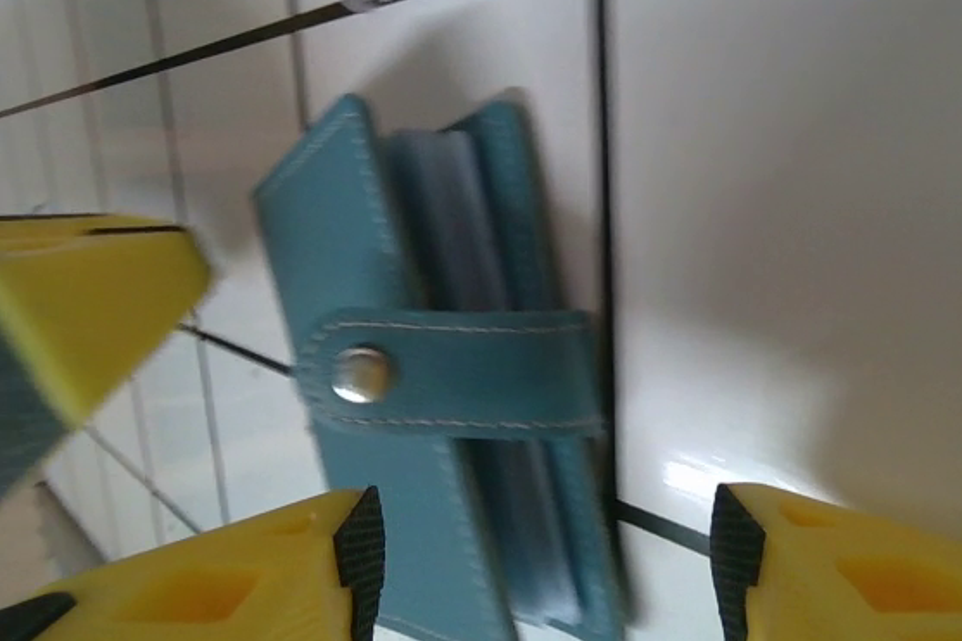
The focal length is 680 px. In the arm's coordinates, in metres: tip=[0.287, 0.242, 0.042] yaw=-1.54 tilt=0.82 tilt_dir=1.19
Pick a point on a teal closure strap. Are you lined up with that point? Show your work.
Teal closure strap: at (506, 375)
Spot straight below the gripper: (675, 451)
Error right in the image ≈ -0.018 m
Error up in the image ≈ 0.015 m
Image right, in the arm's axes = (cos(yaw), sin(yaw)) = (cos(-1.54), sin(-1.54)) = (0.031, -1.000)
Image up, in the arm's axes = (-sin(yaw), cos(yaw)) = (1.000, 0.031)
Move = error right · image right + error up · image up = -0.018 · (0.031, -1.000) + 0.015 · (1.000, 0.031) = (0.014, 0.018) m
Goal = tip + move = (0.287, 0.242) + (0.014, 0.018) = (0.301, 0.260) m
Length of the move = √(0.014² + 0.018²) = 0.023 m
Lined up (within 0.02 m)? 0.023 ≥ 0.02, so no
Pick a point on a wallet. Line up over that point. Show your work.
Wallet: at (446, 375)
Spot straight below the gripper: (675, 451)
Error right in the image ≈ -0.026 m
Error up in the image ≈ 0.015 m
Image right, in the arm's axes = (cos(yaw), sin(yaw)) = (cos(-1.54), sin(-1.54)) = (0.031, -1.000)
Image up, in the arm's axes = (-sin(yaw), cos(yaw)) = (1.000, 0.031)
Move = error right · image right + error up · image up = -0.026 · (0.031, -1.000) + 0.015 · (1.000, 0.031) = (0.014, 0.026) m
Goal = tip + move = (0.287, 0.242) + (0.014, 0.026) = (0.301, 0.268) m
Length of the move = √(0.014² + 0.026²) = 0.030 m
Lined up already (within 0.02 m)? 0.030 ≥ 0.02, so no
